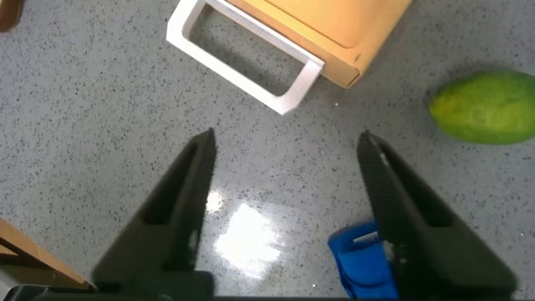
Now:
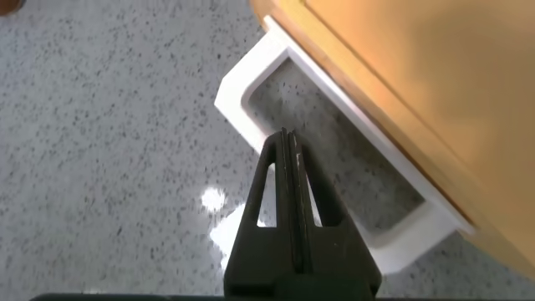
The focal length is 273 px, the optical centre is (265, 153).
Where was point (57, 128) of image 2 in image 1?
[64, 100]
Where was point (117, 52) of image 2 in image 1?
[95, 35]
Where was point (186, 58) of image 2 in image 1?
[144, 27]
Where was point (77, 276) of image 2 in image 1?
[103, 201]
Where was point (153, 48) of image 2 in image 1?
[120, 26]
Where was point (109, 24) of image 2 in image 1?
[86, 18]
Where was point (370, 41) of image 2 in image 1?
out of view
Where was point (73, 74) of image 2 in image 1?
[67, 59]
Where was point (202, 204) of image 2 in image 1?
[178, 121]
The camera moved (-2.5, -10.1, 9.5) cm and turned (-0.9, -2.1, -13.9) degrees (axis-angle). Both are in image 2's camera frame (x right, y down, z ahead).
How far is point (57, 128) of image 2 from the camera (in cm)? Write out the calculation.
Same point in image 1: (64, 100)
Lens distortion: small
With the camera's turn undone = (64, 100) rotated by (0.9, 2.1, 13.9) degrees = (97, 52)
Shift in y = 52 − 128 = -76 px
Pixels from centre = 52 − 153 = -101 px
Depth = (focal length × move down − pixels from centre × move ahead) ÷ shift = (273 × (-10.1) − (-101) × 9.5) ÷ (-76) = (-2757.3 − (-959.5)) ÷ (-76) = -1797.8 ÷ (-76) = 23.7 cm
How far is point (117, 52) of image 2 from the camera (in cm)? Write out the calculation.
Same point in image 1: (95, 35)
Lens distortion: small
With the camera's turn undone = (95, 35) rotated by (0.9, 2.1, 13.9) degrees = (140, -4)
Shift in y = -4 − 52 = -56 px
Pixels from centre = -4 − 153 = -157 px
Depth = (focal length × move down − pixels from centre × move ahead) ÷ shift = (273 × (-10.1) − (-157) × 9.5) ÷ (-56) = (-2757.3 − (-1491.5)) ÷ (-56) = -1265.8 ÷ (-56) = 22.6 cm
